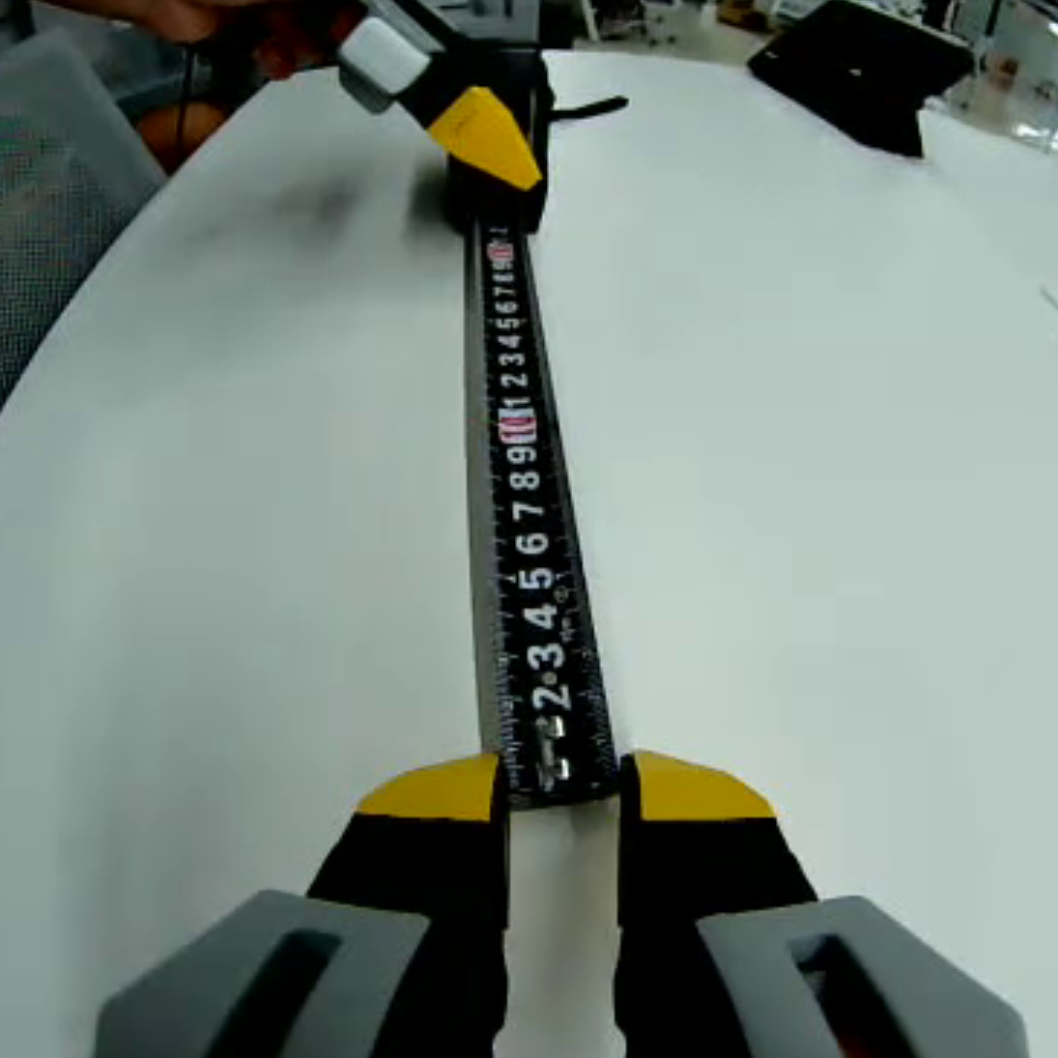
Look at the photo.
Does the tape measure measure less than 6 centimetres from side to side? yes
